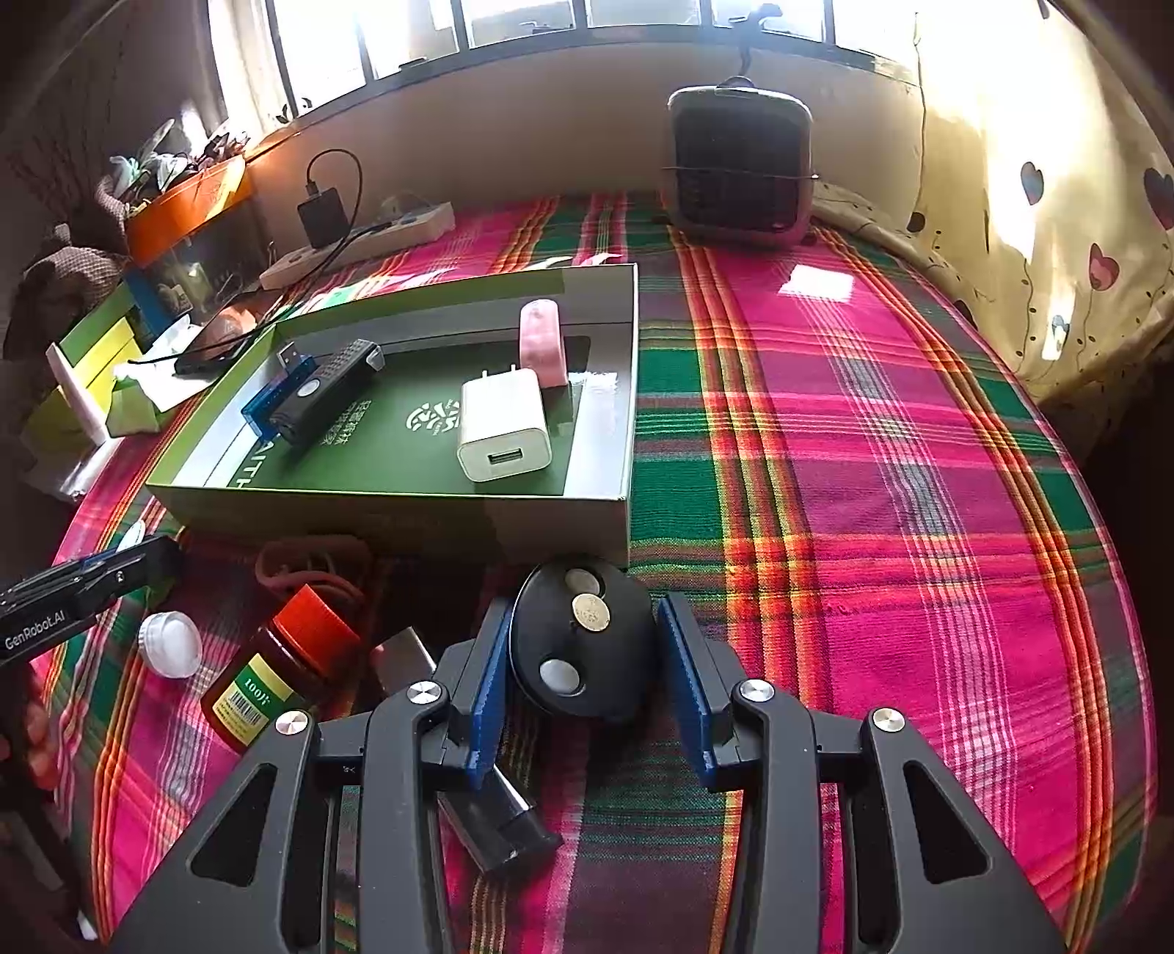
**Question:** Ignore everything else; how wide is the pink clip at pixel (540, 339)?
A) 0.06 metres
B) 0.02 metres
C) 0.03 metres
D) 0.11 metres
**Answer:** B

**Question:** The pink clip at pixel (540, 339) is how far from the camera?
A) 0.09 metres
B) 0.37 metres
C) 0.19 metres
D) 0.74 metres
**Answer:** C

